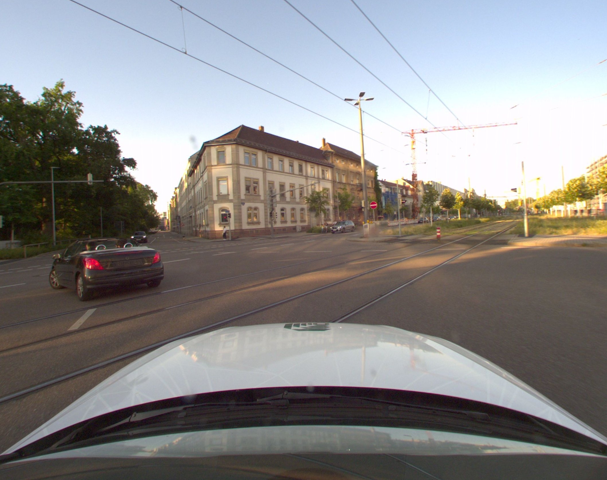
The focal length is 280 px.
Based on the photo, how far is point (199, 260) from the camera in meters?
13.0

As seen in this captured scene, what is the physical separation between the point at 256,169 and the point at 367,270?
1257 inches

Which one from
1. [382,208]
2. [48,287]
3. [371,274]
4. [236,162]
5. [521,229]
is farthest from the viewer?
[382,208]

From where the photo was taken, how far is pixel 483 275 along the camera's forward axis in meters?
6.81

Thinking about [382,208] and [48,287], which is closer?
[48,287]

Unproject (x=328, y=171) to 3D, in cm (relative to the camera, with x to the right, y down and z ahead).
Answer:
(479, -1292, 5210)

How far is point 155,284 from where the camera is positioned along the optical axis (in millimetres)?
6658

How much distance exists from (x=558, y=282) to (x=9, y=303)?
1205 cm

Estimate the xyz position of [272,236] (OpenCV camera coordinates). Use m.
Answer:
(-3.82, -0.45, 34.13)

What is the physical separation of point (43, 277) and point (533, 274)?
16.3 meters

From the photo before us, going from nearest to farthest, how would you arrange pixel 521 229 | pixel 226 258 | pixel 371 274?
1. pixel 371 274
2. pixel 226 258
3. pixel 521 229

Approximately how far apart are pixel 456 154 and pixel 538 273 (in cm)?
1476

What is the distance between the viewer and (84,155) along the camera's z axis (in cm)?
3513

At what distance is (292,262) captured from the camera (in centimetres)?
1073

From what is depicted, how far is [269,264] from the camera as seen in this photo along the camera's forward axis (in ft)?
34.5

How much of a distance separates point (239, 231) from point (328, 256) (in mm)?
24991

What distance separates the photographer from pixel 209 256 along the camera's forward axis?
15.1m

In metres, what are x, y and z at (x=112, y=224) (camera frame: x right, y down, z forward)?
(-44.54, -3.74, 64.43)

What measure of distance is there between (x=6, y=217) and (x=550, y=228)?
42.1 m

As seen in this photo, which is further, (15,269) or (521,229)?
(521,229)

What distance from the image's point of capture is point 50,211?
34.3 metres

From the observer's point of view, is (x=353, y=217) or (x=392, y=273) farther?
(x=353, y=217)

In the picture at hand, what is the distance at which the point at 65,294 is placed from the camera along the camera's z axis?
7.09 metres
